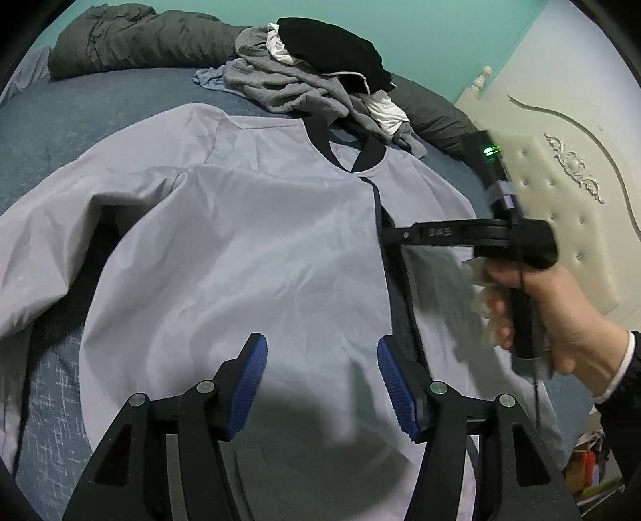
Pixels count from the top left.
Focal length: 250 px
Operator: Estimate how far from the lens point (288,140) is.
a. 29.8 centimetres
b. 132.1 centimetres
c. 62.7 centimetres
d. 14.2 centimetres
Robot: a
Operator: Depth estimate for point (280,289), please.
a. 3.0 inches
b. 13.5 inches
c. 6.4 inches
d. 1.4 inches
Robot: c
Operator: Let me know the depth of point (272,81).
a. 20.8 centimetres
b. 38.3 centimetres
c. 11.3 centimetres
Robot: b
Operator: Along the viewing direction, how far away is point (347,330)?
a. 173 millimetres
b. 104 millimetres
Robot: a
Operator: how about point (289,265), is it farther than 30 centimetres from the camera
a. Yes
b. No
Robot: b
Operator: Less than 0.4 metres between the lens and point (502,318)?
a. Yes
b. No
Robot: a
